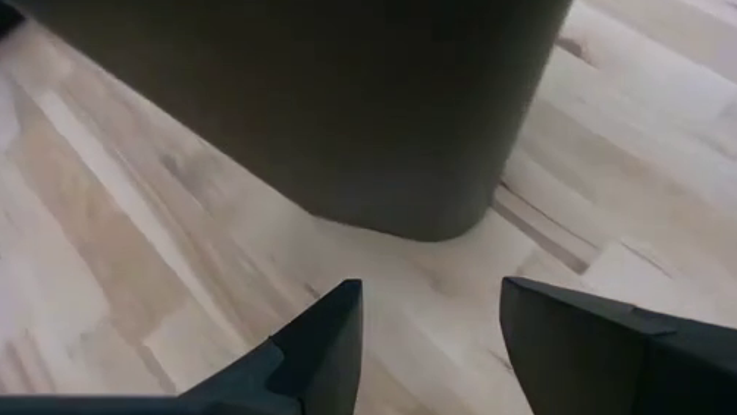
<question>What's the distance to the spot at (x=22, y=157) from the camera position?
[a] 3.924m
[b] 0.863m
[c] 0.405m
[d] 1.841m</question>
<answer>[c] 0.405m</answer>
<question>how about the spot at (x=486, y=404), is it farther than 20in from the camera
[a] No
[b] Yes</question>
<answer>[a] No</answer>
